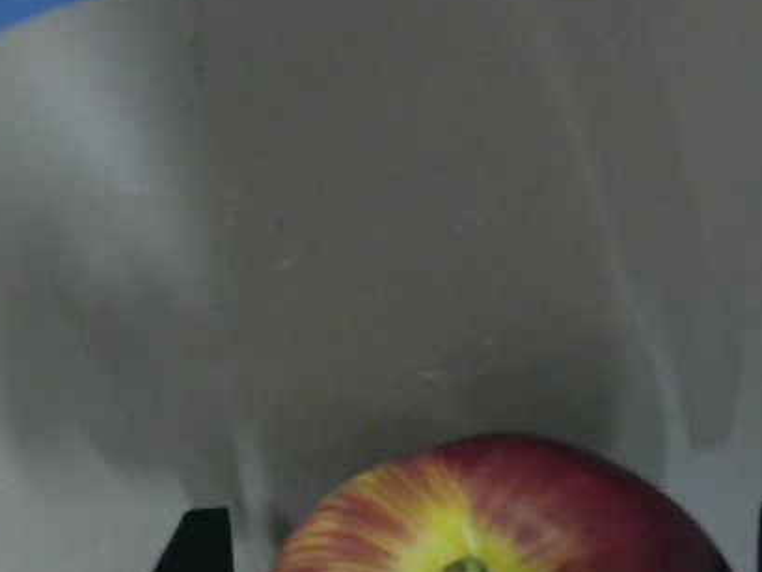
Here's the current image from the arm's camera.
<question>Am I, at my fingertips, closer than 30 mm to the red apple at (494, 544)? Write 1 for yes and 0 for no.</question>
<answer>0</answer>
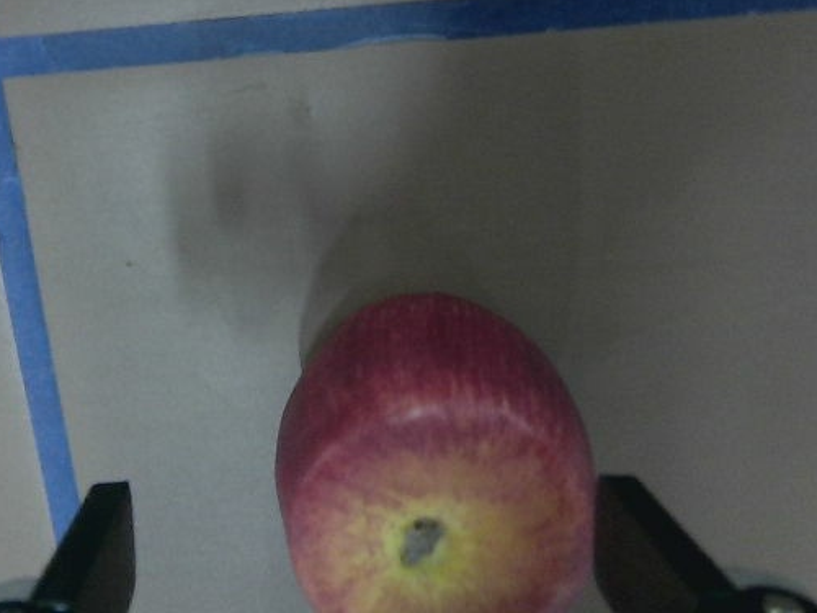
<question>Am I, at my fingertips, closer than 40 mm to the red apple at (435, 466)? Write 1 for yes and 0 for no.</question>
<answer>1</answer>
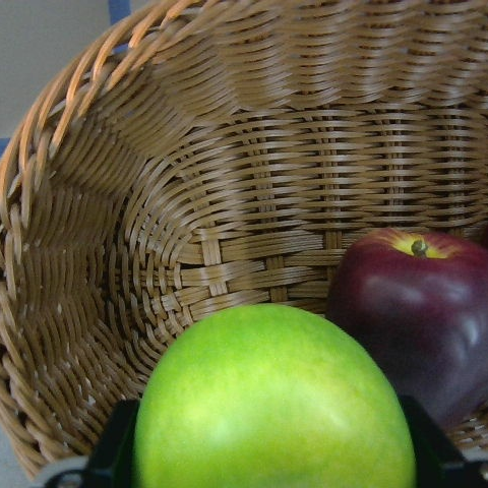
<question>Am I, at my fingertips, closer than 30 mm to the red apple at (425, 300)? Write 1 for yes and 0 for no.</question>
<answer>0</answer>
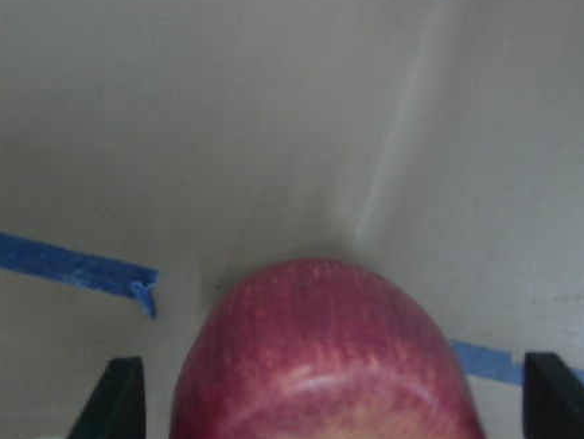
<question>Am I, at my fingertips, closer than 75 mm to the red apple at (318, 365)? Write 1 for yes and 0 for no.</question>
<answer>1</answer>
